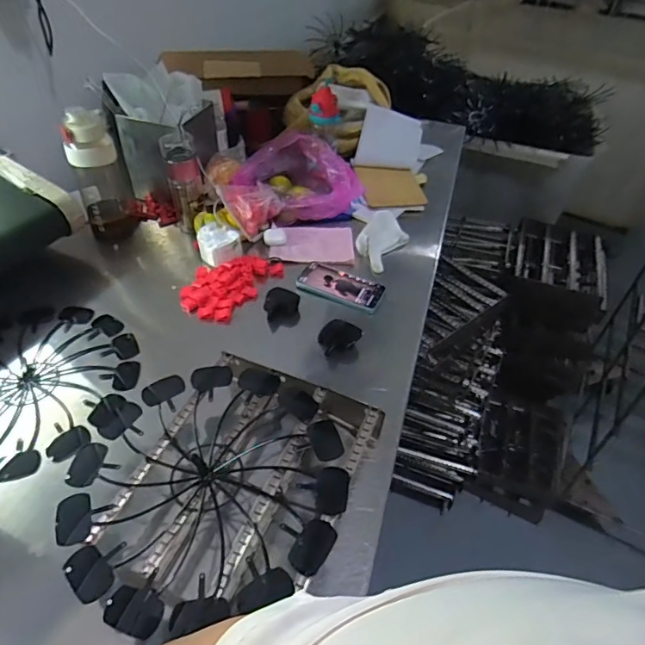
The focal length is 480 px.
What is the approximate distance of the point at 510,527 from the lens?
141.5 cm

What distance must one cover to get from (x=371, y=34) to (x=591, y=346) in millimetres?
1296

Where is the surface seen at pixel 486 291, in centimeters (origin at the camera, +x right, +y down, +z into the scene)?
(36.2, -6.8, 105.9)

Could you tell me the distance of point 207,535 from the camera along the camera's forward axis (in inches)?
24.70

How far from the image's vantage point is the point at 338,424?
2.303 feet

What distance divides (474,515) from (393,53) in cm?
153.4

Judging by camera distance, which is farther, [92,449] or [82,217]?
[82,217]

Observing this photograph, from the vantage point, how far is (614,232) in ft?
7.57

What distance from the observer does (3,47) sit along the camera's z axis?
95.1 centimetres

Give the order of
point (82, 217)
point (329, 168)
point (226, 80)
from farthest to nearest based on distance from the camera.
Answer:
point (226, 80) → point (329, 168) → point (82, 217)

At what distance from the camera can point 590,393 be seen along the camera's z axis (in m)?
1.63

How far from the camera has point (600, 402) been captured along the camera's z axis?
4.809 ft

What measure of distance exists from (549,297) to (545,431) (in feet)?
1.36

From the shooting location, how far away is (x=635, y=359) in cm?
134.0

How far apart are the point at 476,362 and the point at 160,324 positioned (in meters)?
0.74

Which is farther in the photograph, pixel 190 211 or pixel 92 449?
pixel 190 211

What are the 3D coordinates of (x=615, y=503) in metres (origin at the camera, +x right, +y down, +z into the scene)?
(0.846, 0.523, 1.395)

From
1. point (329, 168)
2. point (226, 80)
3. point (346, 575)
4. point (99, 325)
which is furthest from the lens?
point (226, 80)

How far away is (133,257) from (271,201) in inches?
13.23

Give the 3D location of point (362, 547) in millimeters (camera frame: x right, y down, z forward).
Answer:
(51, 289, 619)

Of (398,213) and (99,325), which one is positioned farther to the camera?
(398,213)

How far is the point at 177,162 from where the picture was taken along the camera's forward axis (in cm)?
95.0

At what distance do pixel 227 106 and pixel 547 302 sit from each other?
1055 mm
